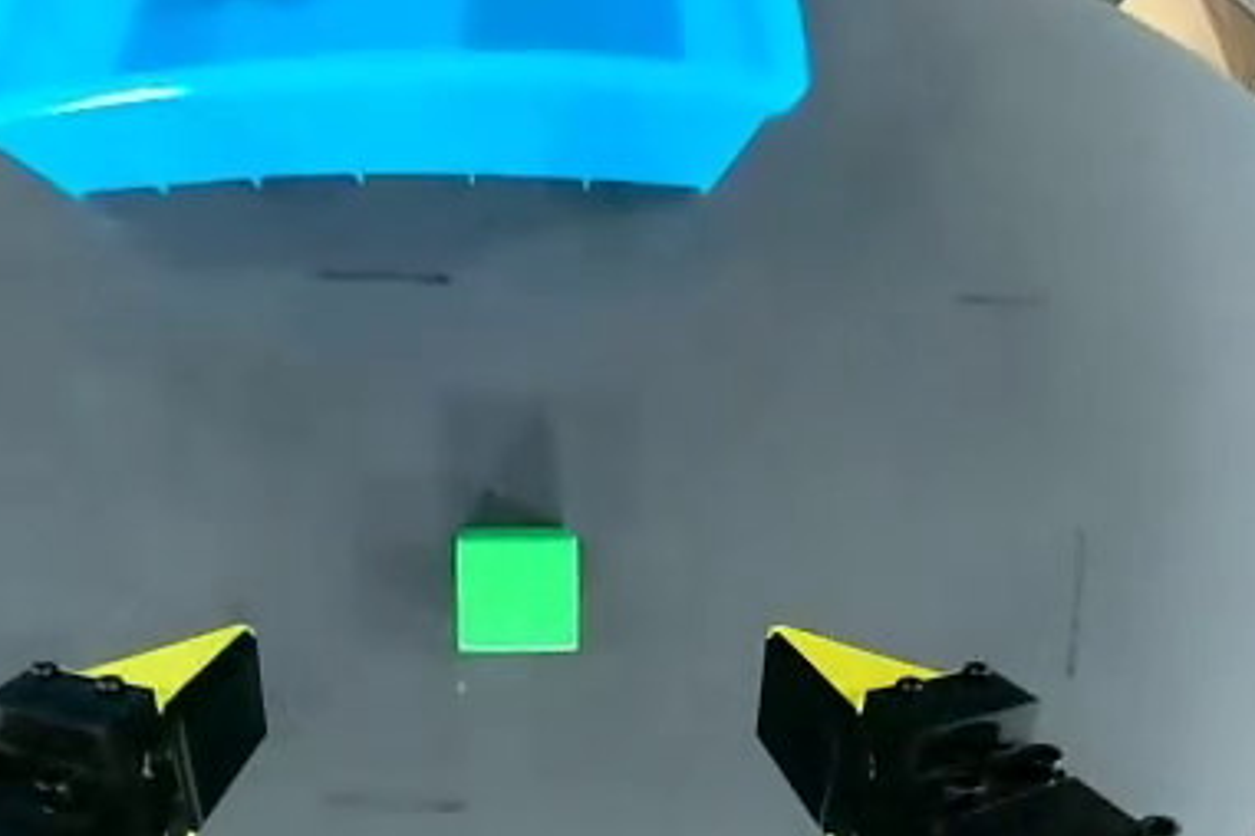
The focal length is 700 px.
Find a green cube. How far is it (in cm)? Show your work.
Location: (518, 574)
Edges: (456, 590), (578, 590)
Apparent size = 578 - 456 = 122 px
Physical size ≈ 2.9 cm
Depth = focal length * physical size / apparent size = 700 * 2.9 / 122 = 16.6 cm
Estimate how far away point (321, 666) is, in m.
0.184
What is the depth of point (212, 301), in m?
0.194
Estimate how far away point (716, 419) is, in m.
0.198
